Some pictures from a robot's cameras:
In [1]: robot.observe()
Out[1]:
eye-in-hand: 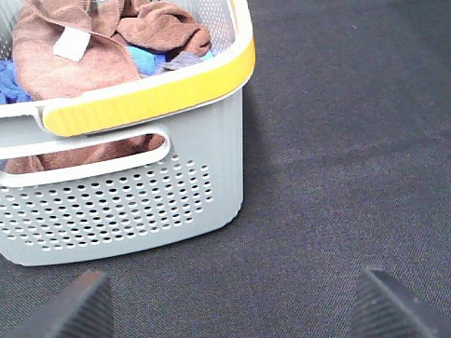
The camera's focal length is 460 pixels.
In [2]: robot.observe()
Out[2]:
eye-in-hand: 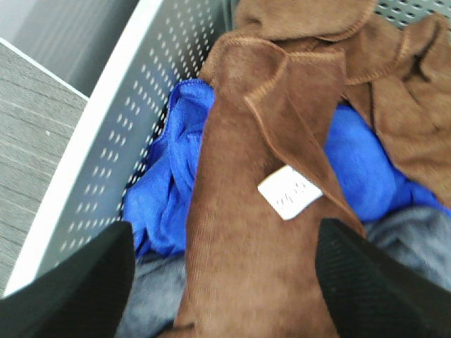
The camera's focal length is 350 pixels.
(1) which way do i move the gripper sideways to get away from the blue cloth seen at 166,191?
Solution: right
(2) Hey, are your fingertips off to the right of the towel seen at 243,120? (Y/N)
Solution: N
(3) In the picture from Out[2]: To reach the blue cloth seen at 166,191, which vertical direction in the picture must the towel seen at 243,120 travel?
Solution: down
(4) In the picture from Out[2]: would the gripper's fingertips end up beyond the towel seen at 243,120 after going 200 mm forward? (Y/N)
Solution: Y
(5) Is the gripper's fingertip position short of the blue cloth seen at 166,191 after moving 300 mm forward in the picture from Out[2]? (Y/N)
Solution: N
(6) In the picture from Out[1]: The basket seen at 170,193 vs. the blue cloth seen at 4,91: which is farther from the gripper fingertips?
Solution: the blue cloth
